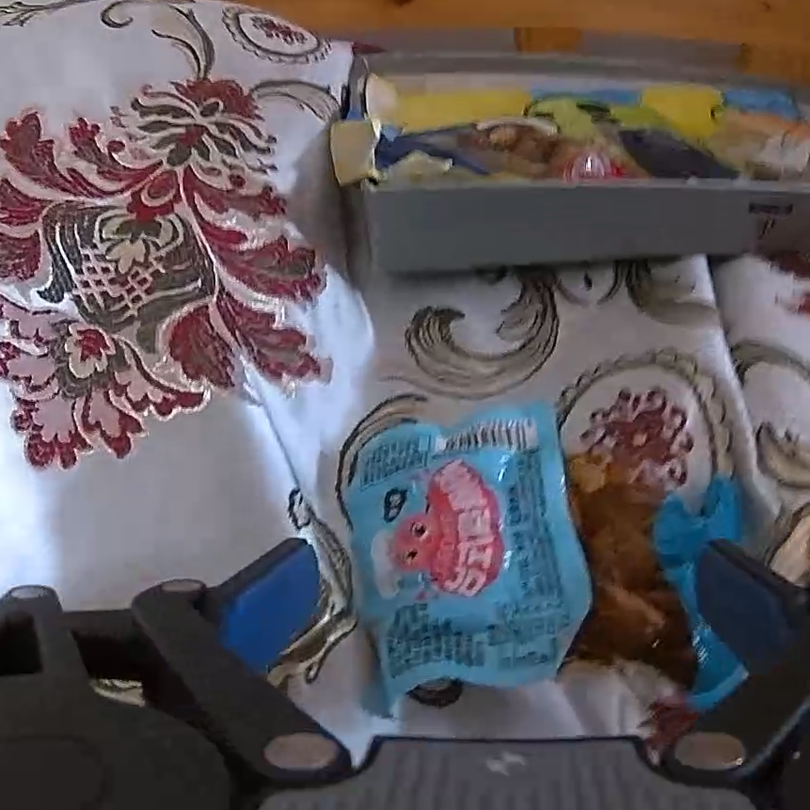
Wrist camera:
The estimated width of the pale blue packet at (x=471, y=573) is 6 cm.
